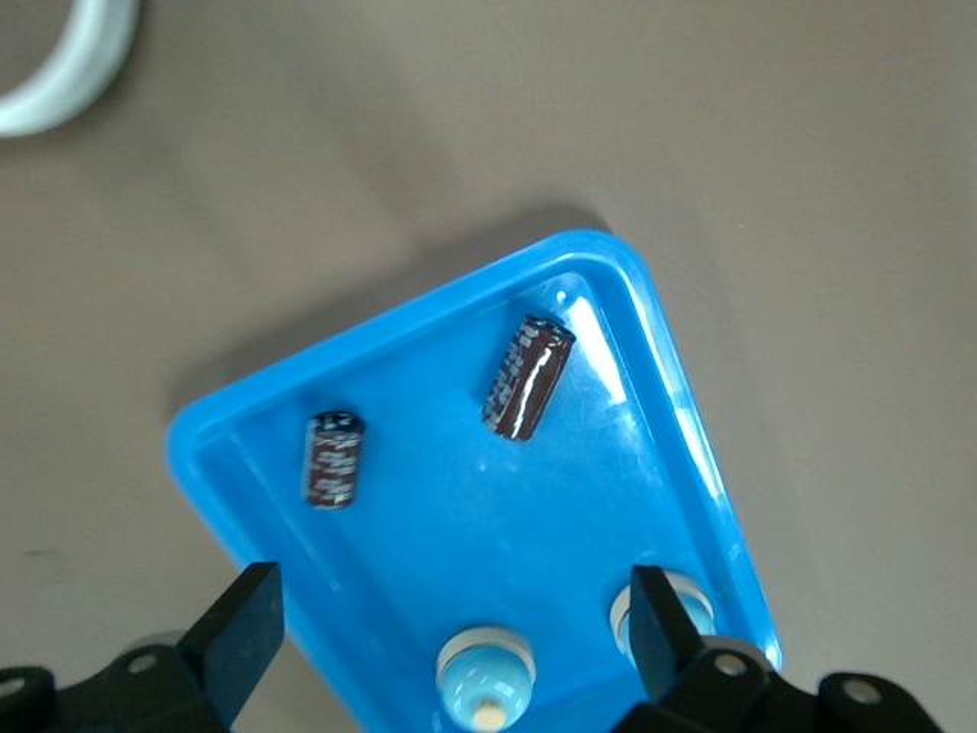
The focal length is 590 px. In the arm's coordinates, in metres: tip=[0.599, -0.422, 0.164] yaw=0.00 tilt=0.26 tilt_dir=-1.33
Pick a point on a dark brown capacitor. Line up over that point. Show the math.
Dark brown capacitor: at (538, 355)
Going straight down, the gripper lands at: (454, 385)
Offset right in the image ≈ 0.042 m
Offset up in the image ≈ 0.025 m
Image right, in the arm's axes = (cos(yaw), sin(yaw)) = (cos(0.00), sin(0.00)) = (1.000, 0.000)
Image up, in the arm's axes = (-sin(yaw), cos(yaw)) = (0.000, 1.000)
Move = offset right * image right + offset up * image up = 0.042 * (1.000, 0.000) + 0.025 * (0.000, 1.000) = (0.042, 0.025) m
Goal = tip + move = (0.599, -0.422) + (0.042, 0.025) = (0.641, -0.397) m
Length of the move = sqrt(0.042^2 + 0.025^2) = 0.049 m
Lined up to begin with (within 0.02 m)? 0.049 >= 0.02, so no
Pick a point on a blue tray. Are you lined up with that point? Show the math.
Blue tray: at (473, 527)
Going straight down, the gripper lands at: (454, 385)
Offset right in the image ≈ 0.008 m
Offset up in the image ≈ -0.092 m
Image right, in the arm's axes = (cos(yaw), sin(yaw)) = (cos(0.00), sin(0.00)) = (1.000, 0.000)
Image up, in the arm's axes = (-sin(yaw), cos(yaw)) = (0.000, 1.000)
Move = offset right * image right + offset up * image up = 0.008 * (1.000, 0.000) + (-0.092) * (0.000, 1.000) = (0.008, -0.092) m
Goal = tip + move = (0.599, -0.422) + (0.008, -0.092) = (0.607, -0.514) m
Length of the move = sqrt(0.008^2 + (-0.092)^2) = 0.092 m
Lined up (within 0.02 m)? 0.092 >= 0.02, so no
